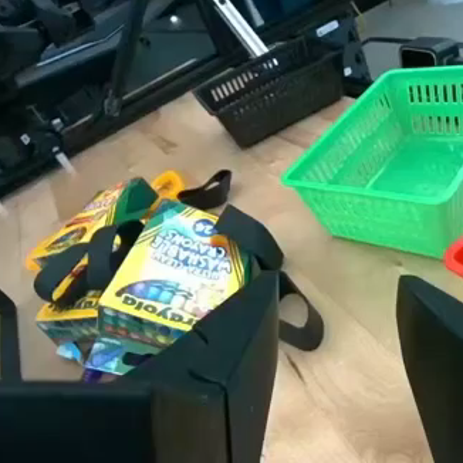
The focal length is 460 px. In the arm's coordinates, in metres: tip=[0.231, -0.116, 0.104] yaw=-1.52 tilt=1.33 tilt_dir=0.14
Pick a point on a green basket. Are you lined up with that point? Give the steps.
Green basket: at (392, 179)
Where the gripper would land if lowered vertically: below the image
Gap right in the image ≈ 0.030 m
Gap up in the image ≈ 0.268 m
Image right, in the arm's axes = (cos(yaw), sin(yaw)) = (cos(-1.52), sin(-1.52)) = (0.051, -0.999)
Image up, in the arm's axes = (-sin(yaw), cos(yaw)) = (0.999, 0.051)
Move = gap right · image right + gap up · image up = 0.030 · (0.051, -0.999) + 0.268 · (0.999, 0.051) = (0.269, -0.016) m
Goal = tip + move = (0.231, -0.116) + (0.269, -0.016) = (0.500, -0.132) m
Length of the move = √(0.269² + (-0.016)²) = 0.269 m
Lined up (within 0.02 m)? 0.269 ≥ 0.02, so no
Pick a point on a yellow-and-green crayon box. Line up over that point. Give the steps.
Yellow-and-green crayon box: at (188, 266)
Where the gripper would land if lowered vertically: below the image
Gap right in the image ≈ -0.116 m
Gap up in the image ≈ 0.148 m
Image right, in the arm's axes = (cos(yaw), sin(yaw)) = (cos(-1.52), sin(-1.52)) = (0.051, -0.999)
Image up, in the arm's axes = (-sin(yaw), cos(yaw)) = (0.999, 0.051)
Move = gap right · image right + gap up · image up = -0.116 · (0.051, -0.999) + 0.148 · (0.999, 0.051) = (0.142, 0.123) m
Goal = tip + move = (0.231, -0.116) + (0.142, 0.123) = (0.373, 0.007) m
Length of the move = √(0.142² + 0.123²) = 0.188 m
Lined up already (within 0.02 m)? 0.188 ≥ 0.02, so no
